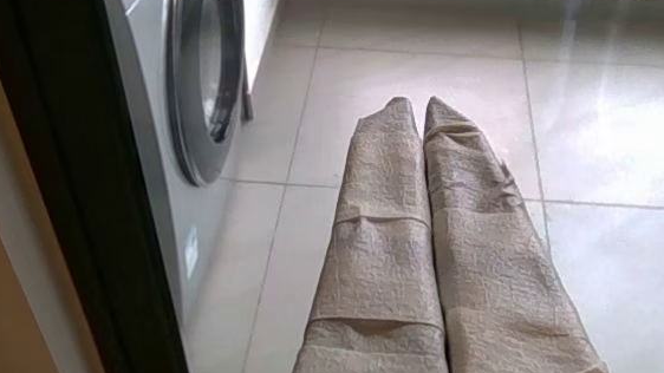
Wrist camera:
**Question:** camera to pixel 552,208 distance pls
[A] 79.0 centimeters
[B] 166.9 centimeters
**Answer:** B

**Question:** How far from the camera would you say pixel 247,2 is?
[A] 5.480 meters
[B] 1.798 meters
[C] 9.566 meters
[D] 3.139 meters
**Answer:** B

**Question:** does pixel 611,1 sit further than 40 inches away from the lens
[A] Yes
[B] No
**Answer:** A

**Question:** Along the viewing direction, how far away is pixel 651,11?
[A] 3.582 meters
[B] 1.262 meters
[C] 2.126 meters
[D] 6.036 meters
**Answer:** C

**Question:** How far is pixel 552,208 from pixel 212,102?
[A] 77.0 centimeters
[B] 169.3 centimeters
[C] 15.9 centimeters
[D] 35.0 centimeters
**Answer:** A

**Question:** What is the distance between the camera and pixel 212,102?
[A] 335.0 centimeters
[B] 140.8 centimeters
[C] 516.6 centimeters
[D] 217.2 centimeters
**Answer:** B

